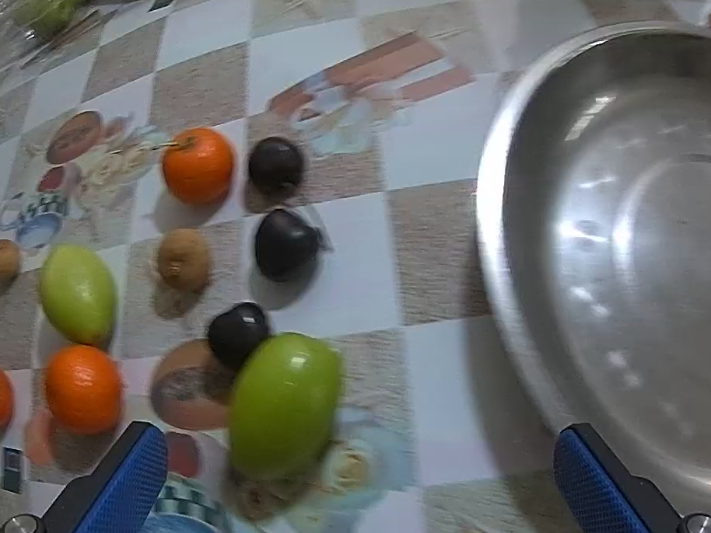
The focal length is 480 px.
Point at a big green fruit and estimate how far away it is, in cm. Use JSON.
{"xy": [283, 402], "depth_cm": 14.7}
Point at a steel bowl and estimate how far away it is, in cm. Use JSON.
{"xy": [698, 258], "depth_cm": 16.3}
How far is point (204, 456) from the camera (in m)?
0.178
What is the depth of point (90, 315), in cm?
18.2
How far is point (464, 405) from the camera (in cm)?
16.7
